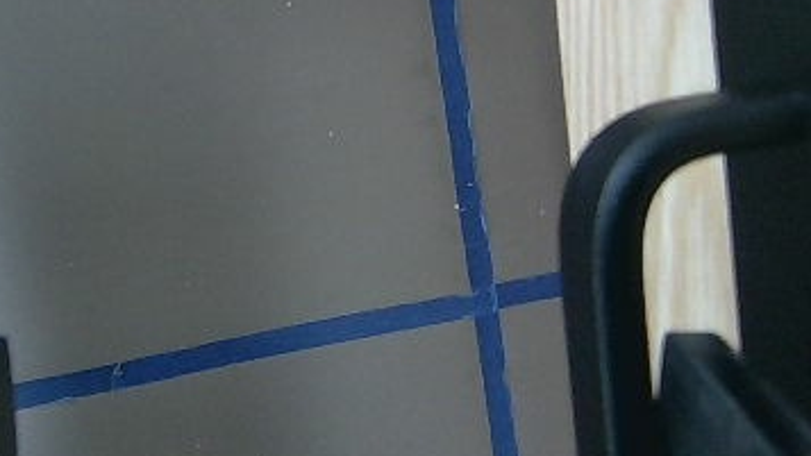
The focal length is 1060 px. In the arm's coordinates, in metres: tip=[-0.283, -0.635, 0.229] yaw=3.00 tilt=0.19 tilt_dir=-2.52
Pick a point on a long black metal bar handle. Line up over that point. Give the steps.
Long black metal bar handle: at (653, 141)
Going straight down, the gripper lands at: (219, 169)
Gap right in the picture ≈ 0.045 m
Gap up in the picture ≈ 0.034 m
Picture right, in the arm's axes = (cos(yaw), sin(yaw)) = (cos(3.00), sin(3.00)) = (-0.990, 0.141)
Picture up, in the arm's axes = (-sin(yaw), cos(yaw)) = (-0.141, -0.990)
Move = gap right * picture right + gap up * picture up = 0.045 * (-0.990, 0.141) + 0.034 * (-0.141, -0.990) = (-0.049, -0.027) m
Target = tip + move = (-0.283, -0.635) + (-0.049, -0.027) = (-0.332, -0.662) m
Distance to move = sqrt((-0.049)^2 + (-0.027)^2) = 0.056 m
Lined up to begin with (within 0.02 m)? 0.056 >= 0.02, so no
